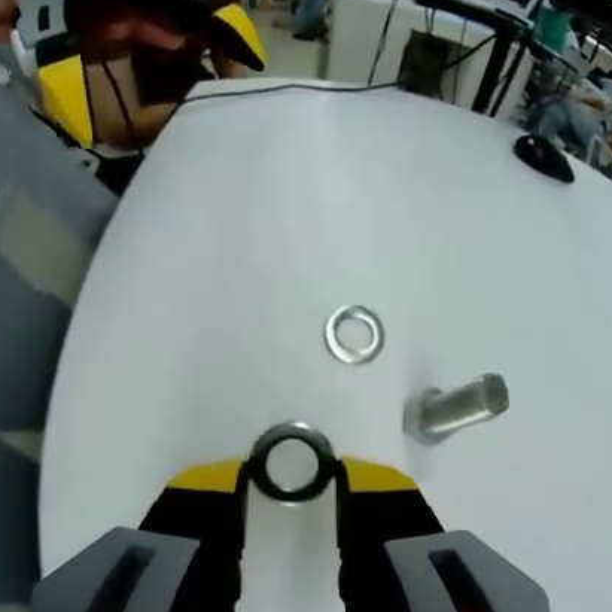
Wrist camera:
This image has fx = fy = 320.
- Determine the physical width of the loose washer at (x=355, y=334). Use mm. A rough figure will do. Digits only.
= 36
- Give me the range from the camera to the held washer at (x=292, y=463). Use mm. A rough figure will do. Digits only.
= 154
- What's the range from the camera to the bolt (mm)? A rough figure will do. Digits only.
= 115
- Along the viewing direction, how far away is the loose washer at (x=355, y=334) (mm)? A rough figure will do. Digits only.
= 183
